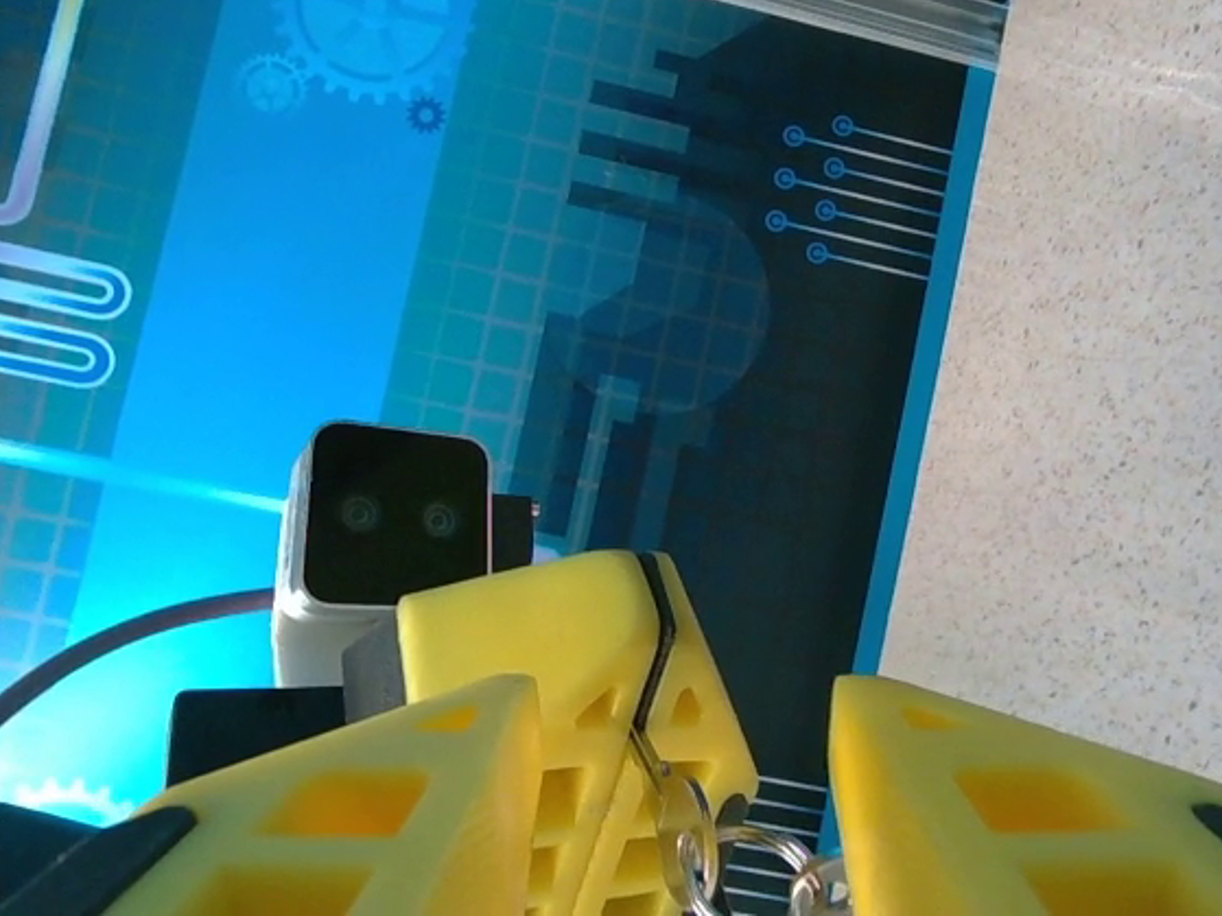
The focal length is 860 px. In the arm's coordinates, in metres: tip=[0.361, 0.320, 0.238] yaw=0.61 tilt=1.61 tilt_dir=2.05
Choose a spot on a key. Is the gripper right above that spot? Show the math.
Key: at (676, 812)
Going straight down, the gripper lands: right of the picture
Error right in the picture: about -0.029 m
Error up in the picture: about 0.016 m
Picture right, in the arm's axes = (cos(yaw), sin(yaw)) = (cos(0.61), sin(0.61)) = (0.820, 0.573)
Picture up, in the arm's axes = (-sin(yaw), cos(yaw)) = (-0.573, 0.820)
Move = error right * picture right + error up * picture up = -0.029 * (0.820, 0.573) + 0.016 * (-0.573, 0.820) = (-0.033, -0.003) m
Target = tip + move = (0.361, 0.320) + (-0.033, -0.003) = (0.328, 0.317) m
Distance to move = sqrt((-0.033)^2 + (-0.003)^2) = 0.033 m
Lined up (within 0.02 m)? 0.033 >= 0.02, so no
